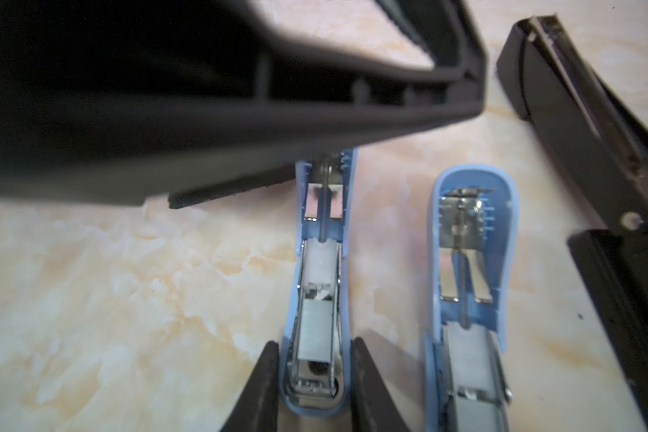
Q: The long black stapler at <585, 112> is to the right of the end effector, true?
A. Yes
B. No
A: A
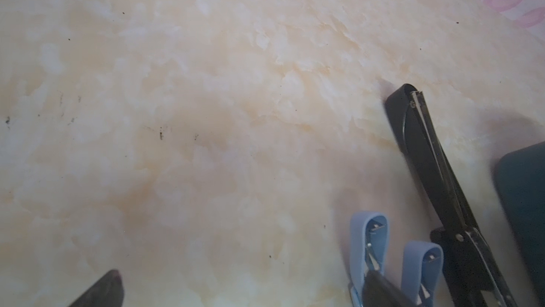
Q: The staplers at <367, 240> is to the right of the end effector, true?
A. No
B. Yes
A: B
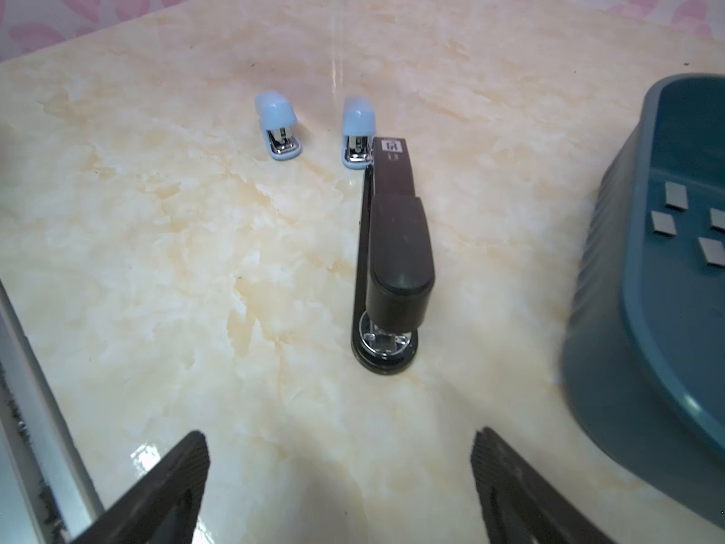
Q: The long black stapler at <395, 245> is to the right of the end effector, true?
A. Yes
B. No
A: A
